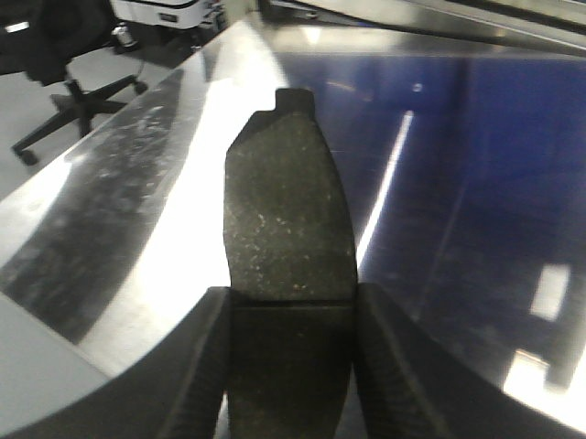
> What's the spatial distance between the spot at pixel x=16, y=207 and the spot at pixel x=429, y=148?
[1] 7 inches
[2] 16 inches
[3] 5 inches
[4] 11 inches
2
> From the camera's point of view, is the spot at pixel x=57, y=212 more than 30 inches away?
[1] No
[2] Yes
1
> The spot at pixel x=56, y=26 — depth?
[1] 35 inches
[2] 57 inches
2
